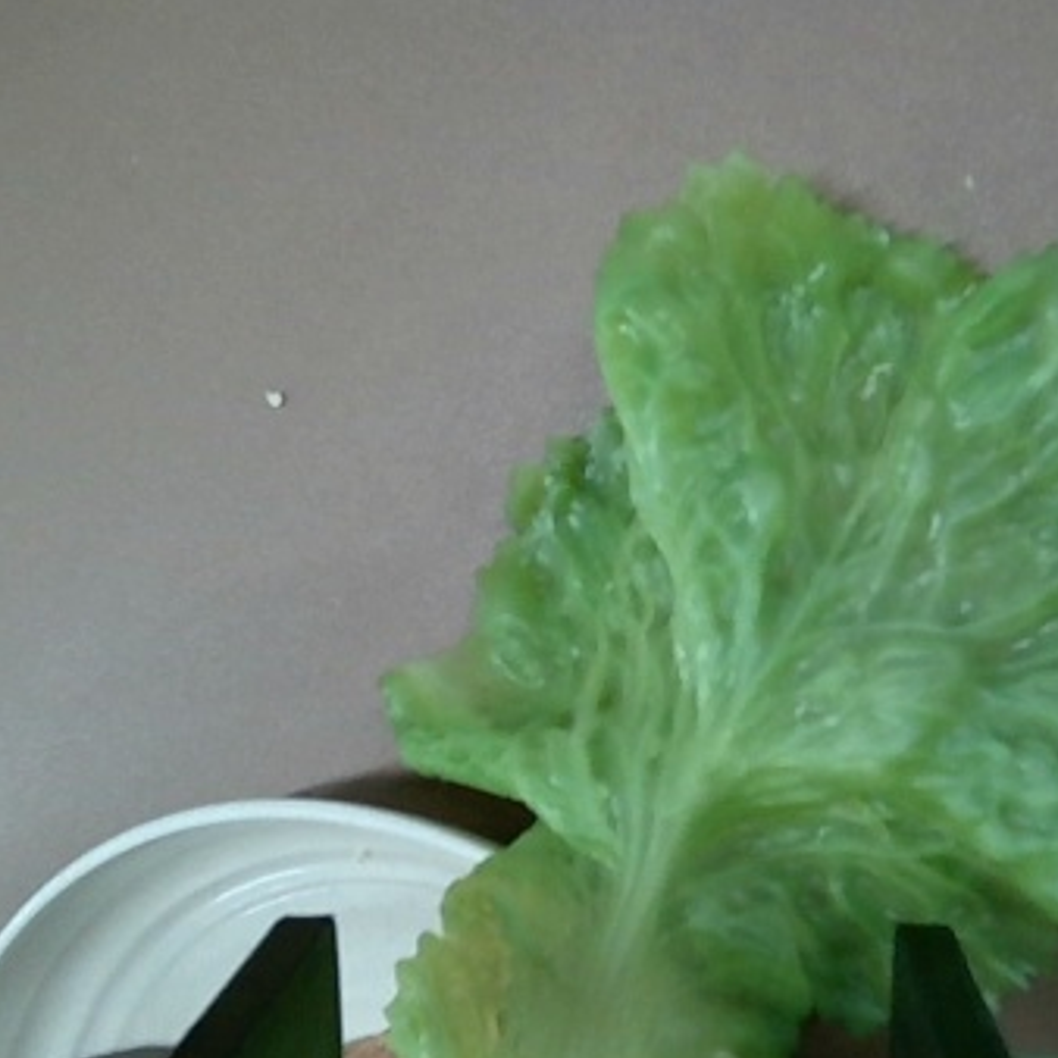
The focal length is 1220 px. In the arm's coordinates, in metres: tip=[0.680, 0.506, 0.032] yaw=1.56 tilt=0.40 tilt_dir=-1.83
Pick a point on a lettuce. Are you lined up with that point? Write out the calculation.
Lettuce: pixel (878, 627)
Going straight down, the gripper lands at: (622, 971)
Gap right in the image ≈ 0.033 m
Gap up in the image ≈ 0.046 m
Image right, in the arm's axes = (cos(yaw), sin(yaw)) = (cos(1.56), sin(1.56)) = (0.011, 1.000)
Image up, in the arm's axes = (-sin(yaw), cos(yaw)) = (-1.000, 0.011)
Move = gap right · image right + gap up · image up = 0.033 · (0.011, 1.000) + 0.046 · (-1.000, 0.011) = (-0.046, 0.034) m
New position = tip + move = (0.680, 0.506) + (-0.046, 0.034) = (0.634, 0.540) m
Length of the move = √((-0.046)² + 0.034²) = 0.057 m
Lined up (within 0.02 m)? 0.057 ≥ 0.02, so no
